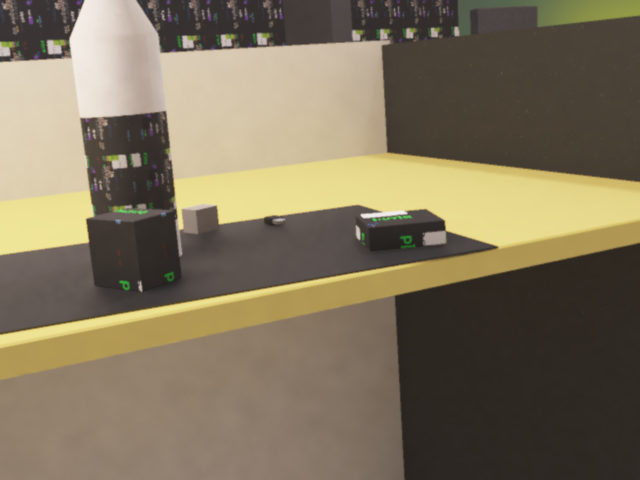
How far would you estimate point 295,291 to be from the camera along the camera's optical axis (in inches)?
28.17

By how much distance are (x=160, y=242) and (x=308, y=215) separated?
33.7cm

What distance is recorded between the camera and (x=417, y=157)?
162.1 centimetres

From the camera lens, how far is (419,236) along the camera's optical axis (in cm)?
82.5

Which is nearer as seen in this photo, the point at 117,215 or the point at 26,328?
the point at 26,328

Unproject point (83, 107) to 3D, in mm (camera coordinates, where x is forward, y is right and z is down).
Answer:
(805, -238, -133)

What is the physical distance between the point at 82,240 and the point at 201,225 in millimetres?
155

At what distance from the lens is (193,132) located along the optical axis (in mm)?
1545

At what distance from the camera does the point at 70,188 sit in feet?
4.787

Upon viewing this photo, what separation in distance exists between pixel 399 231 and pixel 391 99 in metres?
0.923

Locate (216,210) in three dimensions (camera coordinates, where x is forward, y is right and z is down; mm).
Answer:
(996, -129, -37)

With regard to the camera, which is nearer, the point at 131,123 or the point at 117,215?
the point at 117,215

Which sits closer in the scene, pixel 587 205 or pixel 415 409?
pixel 587 205

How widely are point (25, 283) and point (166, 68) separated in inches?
31.51

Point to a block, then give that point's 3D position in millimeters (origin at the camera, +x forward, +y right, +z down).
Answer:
(200, 218), at (978, -146, -26)

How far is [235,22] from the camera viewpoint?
15.972 ft

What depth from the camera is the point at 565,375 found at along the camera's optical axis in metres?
1.338

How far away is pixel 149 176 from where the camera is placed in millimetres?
814
